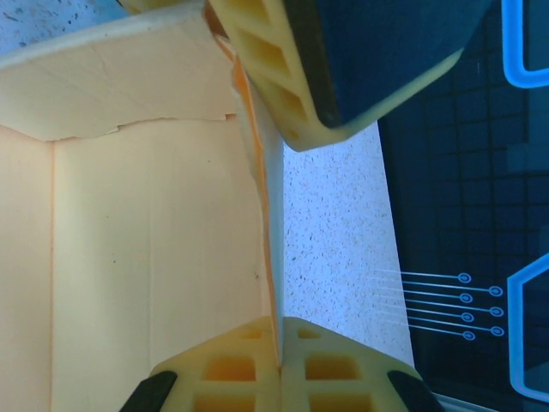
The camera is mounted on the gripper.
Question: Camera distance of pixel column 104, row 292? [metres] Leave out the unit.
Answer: 0.131

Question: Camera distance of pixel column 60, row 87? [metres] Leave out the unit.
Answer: 0.098

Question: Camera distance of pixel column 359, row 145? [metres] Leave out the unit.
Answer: 0.399

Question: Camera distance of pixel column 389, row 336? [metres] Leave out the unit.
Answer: 0.482

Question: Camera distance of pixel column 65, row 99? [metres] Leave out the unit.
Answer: 0.104

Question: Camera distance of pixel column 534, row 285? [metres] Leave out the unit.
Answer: 0.452

